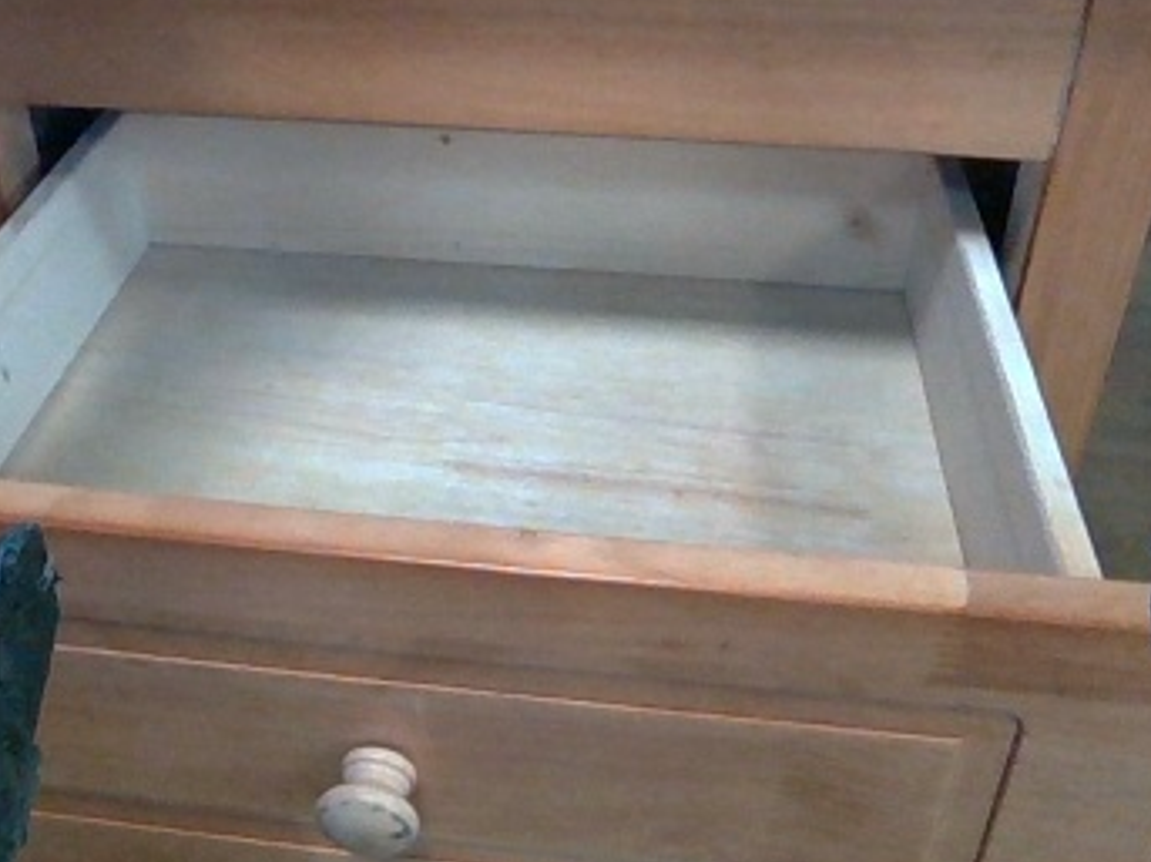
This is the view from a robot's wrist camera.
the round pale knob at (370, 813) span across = 22 mm.
